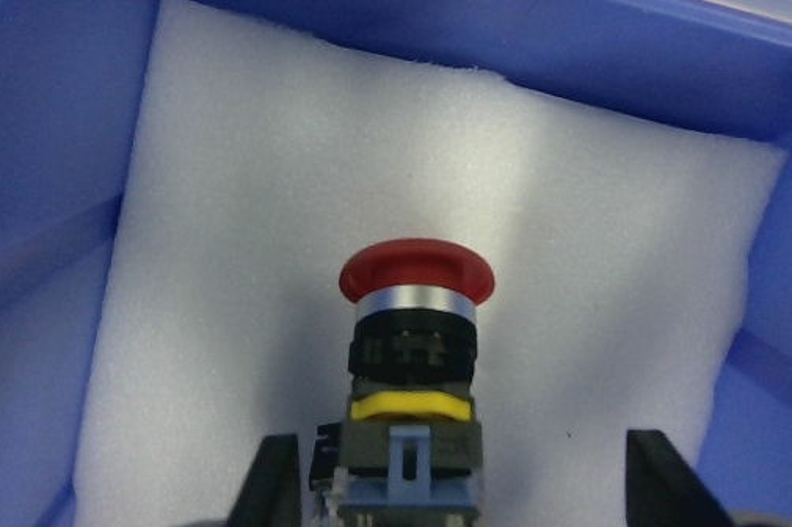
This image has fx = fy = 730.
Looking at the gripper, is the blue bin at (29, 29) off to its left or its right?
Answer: Left
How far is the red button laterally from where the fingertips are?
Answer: Left: 11 mm
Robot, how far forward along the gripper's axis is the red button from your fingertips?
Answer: About 14 mm
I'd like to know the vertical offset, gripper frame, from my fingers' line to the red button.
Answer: Up: 43 mm
